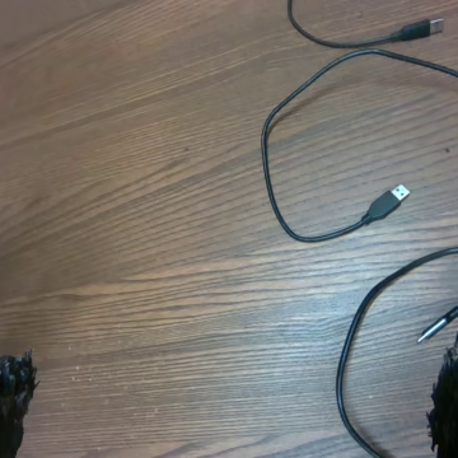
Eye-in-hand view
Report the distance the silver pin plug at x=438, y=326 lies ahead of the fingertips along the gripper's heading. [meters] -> 0.200 meters more.
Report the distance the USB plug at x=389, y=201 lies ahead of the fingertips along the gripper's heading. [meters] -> 0.276 meters more.
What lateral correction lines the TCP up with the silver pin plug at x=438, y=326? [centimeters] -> 16.2 centimeters to the right.
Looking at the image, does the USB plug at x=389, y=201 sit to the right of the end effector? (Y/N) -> Y.
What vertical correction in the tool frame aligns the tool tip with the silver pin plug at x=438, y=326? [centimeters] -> Go 14.1 centimeters down.
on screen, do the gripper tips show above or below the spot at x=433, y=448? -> In the photo, the gripper tips are above the spot at x=433, y=448.
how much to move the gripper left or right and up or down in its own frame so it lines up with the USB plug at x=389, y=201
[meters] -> It's 0.136 meters to the right and 0.062 meters down.
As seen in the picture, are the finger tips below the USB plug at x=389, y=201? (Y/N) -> Y.
